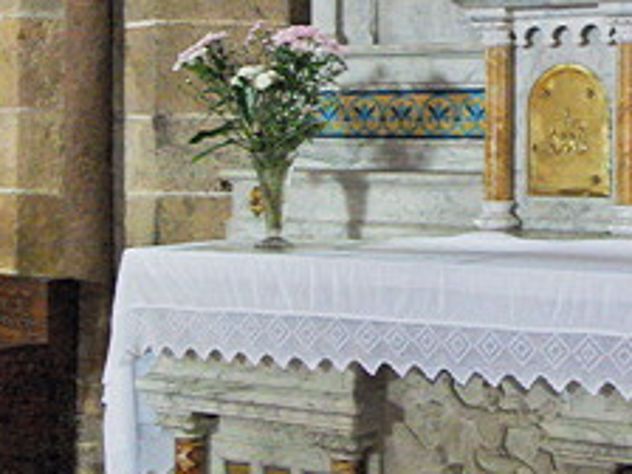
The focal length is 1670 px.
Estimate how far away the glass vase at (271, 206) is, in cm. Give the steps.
Edges: (272, 155), (267, 247)
True span ≈ 28.9 cm
Span in pixels = √((272 − 267)² + (247 − 155)²) = 92 px
Distance from the camera = focal length × true span ÷ span in pixels = 1670 × 28.9 ÷ 92 = 524.6 cm
